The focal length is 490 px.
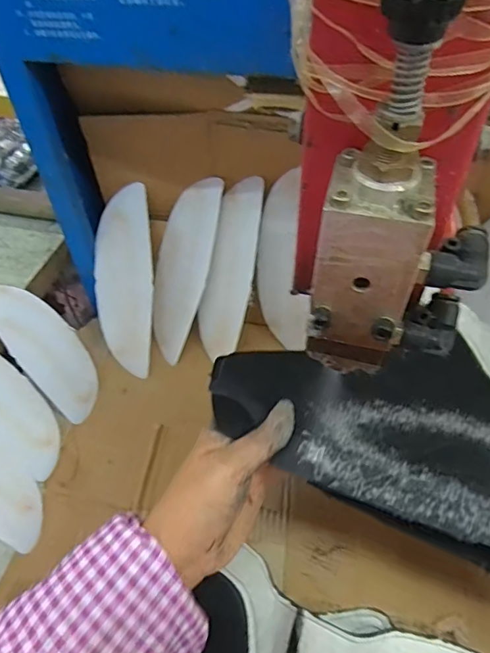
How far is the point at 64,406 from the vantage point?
0.55 meters

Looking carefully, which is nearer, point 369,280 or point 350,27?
point 350,27

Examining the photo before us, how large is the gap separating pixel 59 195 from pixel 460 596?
53.2 cm

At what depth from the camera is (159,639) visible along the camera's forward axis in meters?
0.28

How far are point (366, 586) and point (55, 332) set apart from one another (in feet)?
1.45

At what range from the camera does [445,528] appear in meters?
0.28

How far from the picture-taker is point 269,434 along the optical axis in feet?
1.00

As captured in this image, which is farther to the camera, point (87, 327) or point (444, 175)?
point (87, 327)

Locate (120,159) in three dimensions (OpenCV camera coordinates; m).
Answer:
(-0.136, -0.181, 0.521)

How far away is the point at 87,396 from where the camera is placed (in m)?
0.56

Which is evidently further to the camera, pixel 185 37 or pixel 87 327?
pixel 87 327

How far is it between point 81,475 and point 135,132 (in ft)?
1.18

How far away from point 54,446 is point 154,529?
26.9 cm

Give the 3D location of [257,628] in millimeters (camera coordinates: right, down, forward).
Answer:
(9, 225, 362)

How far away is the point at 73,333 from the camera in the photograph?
0.60 metres

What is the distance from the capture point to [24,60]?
0.40m

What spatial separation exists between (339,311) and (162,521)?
18.5cm

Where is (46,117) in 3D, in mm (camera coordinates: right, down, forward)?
(-187, -197, 450)

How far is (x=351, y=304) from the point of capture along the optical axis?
18.4 centimetres

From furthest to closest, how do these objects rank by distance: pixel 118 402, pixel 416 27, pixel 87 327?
1. pixel 87 327
2. pixel 118 402
3. pixel 416 27

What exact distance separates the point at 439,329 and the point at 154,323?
432mm

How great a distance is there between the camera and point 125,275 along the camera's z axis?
1.837ft

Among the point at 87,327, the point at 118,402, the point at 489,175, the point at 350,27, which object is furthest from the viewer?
the point at 87,327
